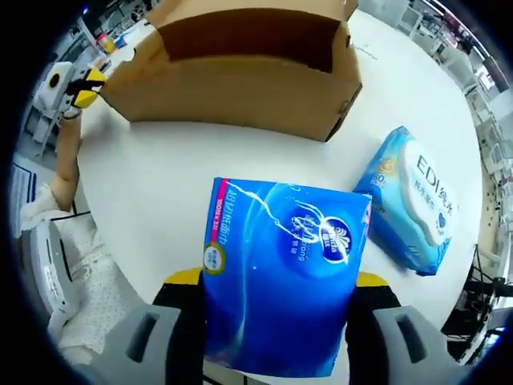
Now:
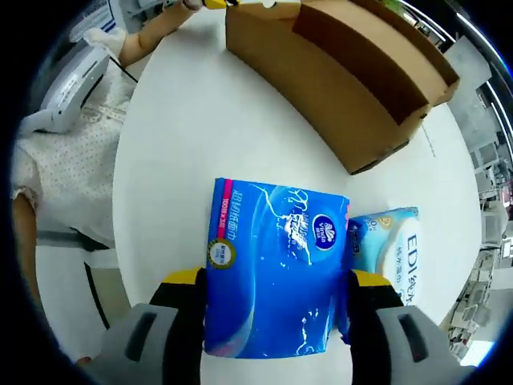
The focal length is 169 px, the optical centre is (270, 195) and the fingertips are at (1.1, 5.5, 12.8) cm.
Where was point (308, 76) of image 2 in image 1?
[215, 89]
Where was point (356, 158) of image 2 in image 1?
[320, 125]
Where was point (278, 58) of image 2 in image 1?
[176, 96]
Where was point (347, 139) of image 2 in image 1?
[299, 115]
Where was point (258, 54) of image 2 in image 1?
[158, 107]
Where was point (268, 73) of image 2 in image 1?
[180, 114]
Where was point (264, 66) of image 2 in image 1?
[172, 111]
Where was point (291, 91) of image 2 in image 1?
[212, 113]
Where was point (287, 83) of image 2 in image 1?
[202, 110]
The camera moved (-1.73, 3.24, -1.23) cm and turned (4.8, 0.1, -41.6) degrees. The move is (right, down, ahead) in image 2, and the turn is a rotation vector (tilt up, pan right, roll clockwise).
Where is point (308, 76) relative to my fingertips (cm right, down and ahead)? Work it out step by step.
Same point in image 1: (215, 89)
Lens distortion: too large to triangulate
Estimated depth ≈ 13.7 cm
Right of the camera ≈ 3.8 cm
Down from the camera ≈ -12.1 cm
Offset = (right, down, depth) − fingertips = (3.8, -12.1, 13.7) − (1.1, 5.5, 12.8) = (2.7, -17.6, 0.9) cm
Between the fingers? no
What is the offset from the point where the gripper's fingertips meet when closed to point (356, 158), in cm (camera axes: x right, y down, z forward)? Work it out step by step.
Same point in image 1: (320, 125)
Lens distortion: too large to triangulate
Estimated depth ≈ 15.6 cm
Right of the camera ≈ 8.9 cm
Down from the camera ≈ -3.9 cm
Offset = (right, down, depth) − fingertips = (8.9, -3.9, 15.6) − (1.1, 5.5, 12.8) = (7.8, -9.4, 2.8) cm
Between the fingers? no
